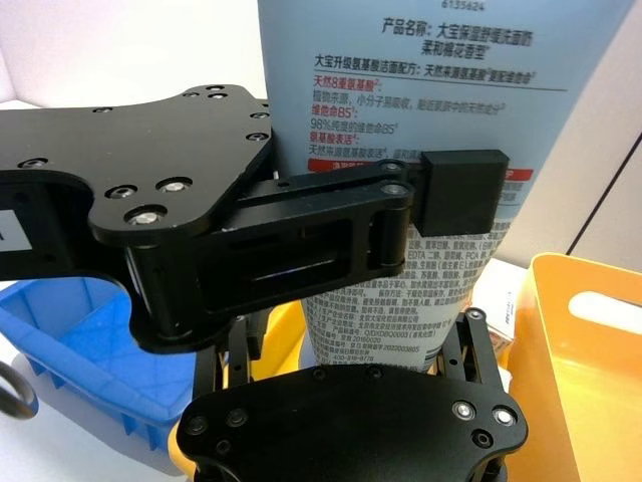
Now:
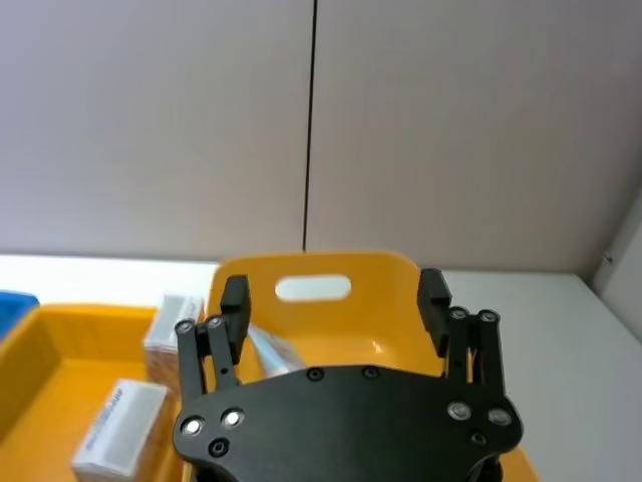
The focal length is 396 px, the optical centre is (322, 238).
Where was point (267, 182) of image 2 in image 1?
[567, 182]
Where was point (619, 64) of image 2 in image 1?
out of view
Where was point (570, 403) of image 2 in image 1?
out of view
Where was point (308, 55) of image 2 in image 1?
out of view
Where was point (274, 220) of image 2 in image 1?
[554, 225]
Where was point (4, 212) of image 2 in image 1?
hidden
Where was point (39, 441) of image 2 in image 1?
hidden
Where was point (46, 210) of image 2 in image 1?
hidden
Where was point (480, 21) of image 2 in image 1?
out of view
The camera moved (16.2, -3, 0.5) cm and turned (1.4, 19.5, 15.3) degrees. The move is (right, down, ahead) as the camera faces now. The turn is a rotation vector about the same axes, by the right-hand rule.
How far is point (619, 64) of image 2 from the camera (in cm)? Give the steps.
Match in image 1: out of view, so can't triangulate
Depth by eye ≈ 41.3 cm
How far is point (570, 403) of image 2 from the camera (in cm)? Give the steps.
Match in image 1: out of view, so can't triangulate
Depth by eye ≈ 41.2 cm
